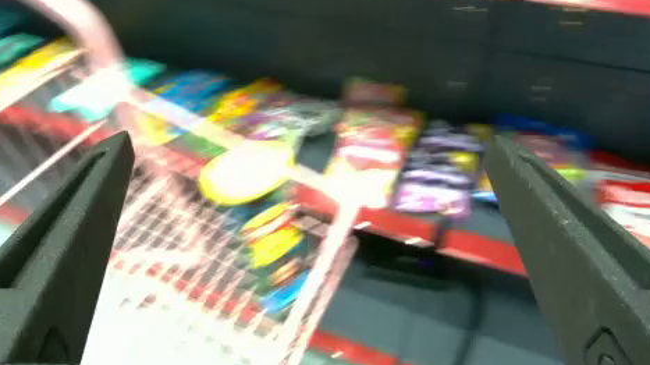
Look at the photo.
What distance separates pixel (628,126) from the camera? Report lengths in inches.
Estimated at 34.5 in.
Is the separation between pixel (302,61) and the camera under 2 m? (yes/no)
Yes
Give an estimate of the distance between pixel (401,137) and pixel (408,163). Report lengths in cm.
About 5.5 cm.
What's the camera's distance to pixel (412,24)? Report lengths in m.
Roughly 0.851 m.
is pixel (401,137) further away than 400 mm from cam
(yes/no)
Yes
